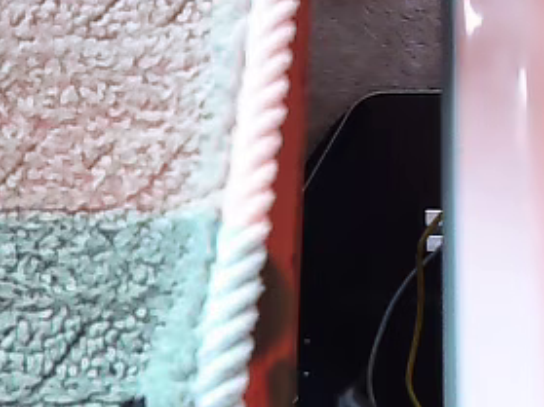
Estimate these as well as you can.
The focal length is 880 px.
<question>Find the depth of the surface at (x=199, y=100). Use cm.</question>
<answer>About 19.8 cm.</answer>
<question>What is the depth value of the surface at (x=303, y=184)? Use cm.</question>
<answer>The surface at (x=303, y=184) sits about 19.9 cm away.</answer>
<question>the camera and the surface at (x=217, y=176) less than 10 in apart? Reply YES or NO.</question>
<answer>YES.</answer>
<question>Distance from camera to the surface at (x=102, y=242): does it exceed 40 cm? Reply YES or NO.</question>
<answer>NO.</answer>
